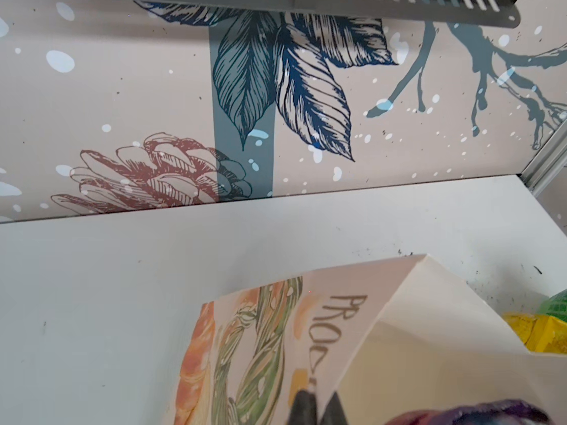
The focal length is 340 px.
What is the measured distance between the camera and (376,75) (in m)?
0.471

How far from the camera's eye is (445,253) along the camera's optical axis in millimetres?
533

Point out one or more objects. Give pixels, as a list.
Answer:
- paper bag (435, 335)

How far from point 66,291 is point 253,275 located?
0.732 ft

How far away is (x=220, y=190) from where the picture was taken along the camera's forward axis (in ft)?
1.817

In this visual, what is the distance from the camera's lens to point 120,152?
1.548 feet

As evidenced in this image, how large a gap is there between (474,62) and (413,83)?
0.318ft

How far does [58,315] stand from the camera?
0.424m

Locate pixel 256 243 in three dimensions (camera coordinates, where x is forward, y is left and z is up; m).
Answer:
(0.508, 0.037, -0.043)

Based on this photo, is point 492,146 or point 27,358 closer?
point 27,358

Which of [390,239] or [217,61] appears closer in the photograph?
[217,61]

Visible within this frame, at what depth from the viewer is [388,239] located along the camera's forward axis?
0.539m

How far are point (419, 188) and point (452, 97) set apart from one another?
161mm

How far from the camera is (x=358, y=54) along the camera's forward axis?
44.4 centimetres

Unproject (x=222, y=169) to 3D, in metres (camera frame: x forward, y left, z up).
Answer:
(0.529, 0.089, 0.061)

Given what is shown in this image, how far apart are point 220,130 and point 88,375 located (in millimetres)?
309

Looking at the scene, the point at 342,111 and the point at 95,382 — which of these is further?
the point at 342,111

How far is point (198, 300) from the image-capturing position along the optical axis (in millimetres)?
448
